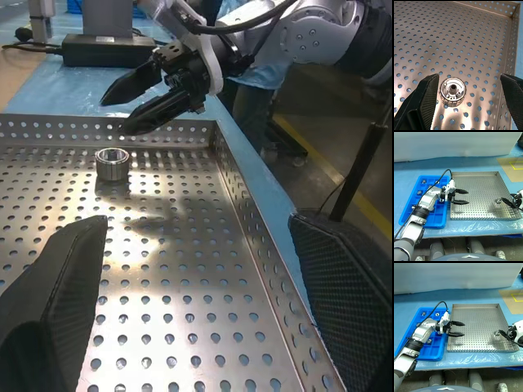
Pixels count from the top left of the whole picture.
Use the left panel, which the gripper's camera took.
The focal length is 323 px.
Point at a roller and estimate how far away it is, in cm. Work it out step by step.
Location: (112, 164)
Endpoints: (96, 165), (128, 165)
Apparent span = 128 - 96 = 32 px
True span ≈ 3.3 cm
Depth = focal length × true span / apparent span = 323 × 3.3 / 32 = 33.3 cm
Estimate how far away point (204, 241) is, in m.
0.264
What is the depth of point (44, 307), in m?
0.061
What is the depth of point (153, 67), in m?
0.333
